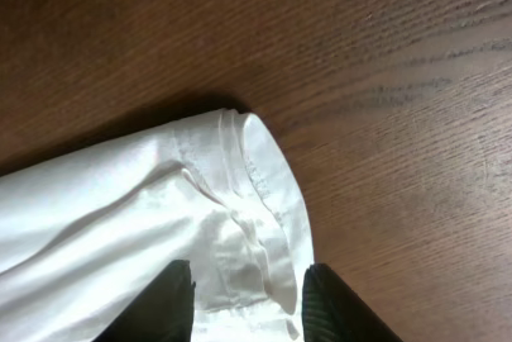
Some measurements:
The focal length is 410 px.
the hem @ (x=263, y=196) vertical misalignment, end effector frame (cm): down 2.9
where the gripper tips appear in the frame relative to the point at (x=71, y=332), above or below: above
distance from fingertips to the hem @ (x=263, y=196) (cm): 8.5
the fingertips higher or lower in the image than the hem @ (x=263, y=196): lower
